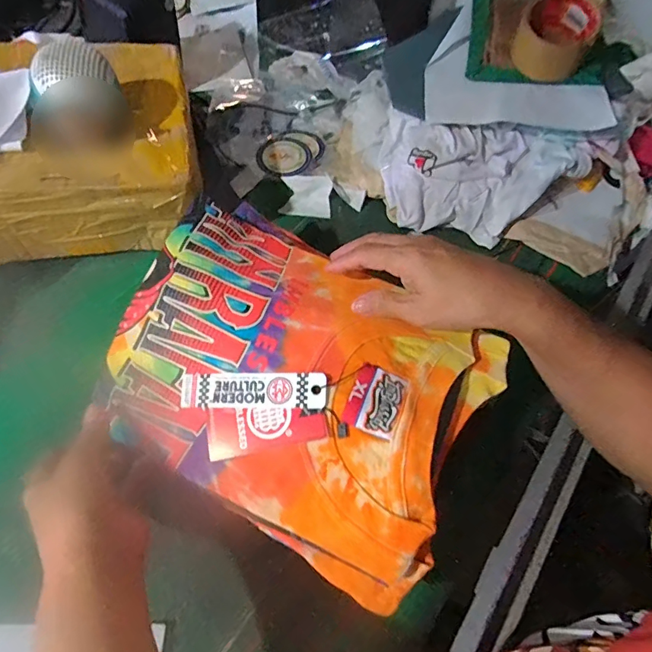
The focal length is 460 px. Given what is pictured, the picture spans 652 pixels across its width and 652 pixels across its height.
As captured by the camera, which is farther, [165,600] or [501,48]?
[501,48]

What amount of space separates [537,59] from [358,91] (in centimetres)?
22.4

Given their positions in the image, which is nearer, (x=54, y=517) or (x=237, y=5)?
(x=54, y=517)

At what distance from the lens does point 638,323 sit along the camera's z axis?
0.573 meters

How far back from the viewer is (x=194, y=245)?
390mm

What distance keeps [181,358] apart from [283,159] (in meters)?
0.352

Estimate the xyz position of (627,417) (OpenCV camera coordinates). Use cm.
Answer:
(21.3, 6.5, 32.6)

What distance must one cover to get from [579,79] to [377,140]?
26.1 centimetres

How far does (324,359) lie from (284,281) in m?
0.080

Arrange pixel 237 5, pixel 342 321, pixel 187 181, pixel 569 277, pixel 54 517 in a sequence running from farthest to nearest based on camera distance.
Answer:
pixel 237 5 → pixel 569 277 → pixel 187 181 → pixel 342 321 → pixel 54 517

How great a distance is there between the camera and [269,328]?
357 mm

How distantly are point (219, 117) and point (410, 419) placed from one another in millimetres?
509

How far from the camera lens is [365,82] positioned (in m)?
0.641

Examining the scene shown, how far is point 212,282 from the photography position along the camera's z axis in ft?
1.219

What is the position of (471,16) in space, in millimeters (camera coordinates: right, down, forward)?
(194, -411, 621)

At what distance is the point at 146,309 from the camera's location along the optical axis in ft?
1.245

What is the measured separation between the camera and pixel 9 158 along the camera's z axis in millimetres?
425

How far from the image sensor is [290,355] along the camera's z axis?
348 mm

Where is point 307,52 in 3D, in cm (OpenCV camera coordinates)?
(-2.9, -41.5, 70.7)

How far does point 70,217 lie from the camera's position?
447 mm

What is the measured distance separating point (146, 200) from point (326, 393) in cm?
27.0

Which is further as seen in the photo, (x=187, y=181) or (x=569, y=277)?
(x=569, y=277)

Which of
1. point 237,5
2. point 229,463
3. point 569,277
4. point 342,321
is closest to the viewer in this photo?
point 229,463
